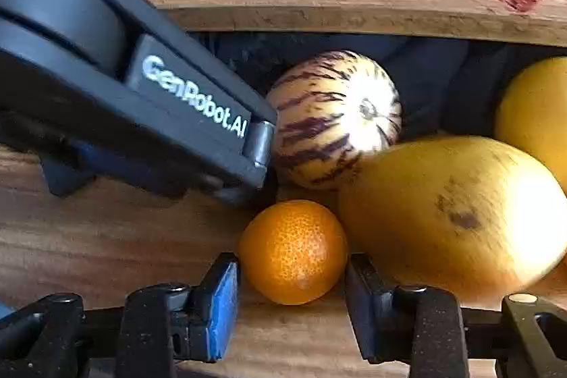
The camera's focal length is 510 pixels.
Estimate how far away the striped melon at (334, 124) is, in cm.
18.3
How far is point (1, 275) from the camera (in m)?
0.185
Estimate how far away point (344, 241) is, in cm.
14.5
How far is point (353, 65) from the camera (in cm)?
17.7
